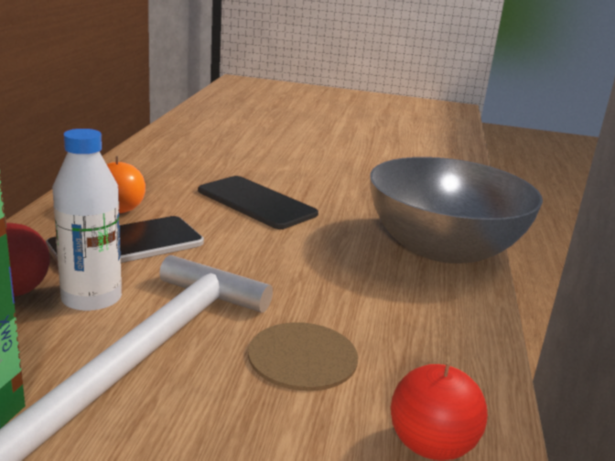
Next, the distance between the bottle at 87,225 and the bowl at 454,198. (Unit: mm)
Around 465 millimeters.

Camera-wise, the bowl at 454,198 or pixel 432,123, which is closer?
The nearer one is the bowl at 454,198.

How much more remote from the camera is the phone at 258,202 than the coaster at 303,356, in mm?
The gap is 285 millimeters.

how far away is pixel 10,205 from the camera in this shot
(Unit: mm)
1115 millimeters from the camera.

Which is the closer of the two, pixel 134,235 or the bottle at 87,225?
The bottle at 87,225 sits closer.

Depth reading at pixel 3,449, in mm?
I'd say 425 millimeters.

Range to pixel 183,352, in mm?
It's 572 millimeters away.

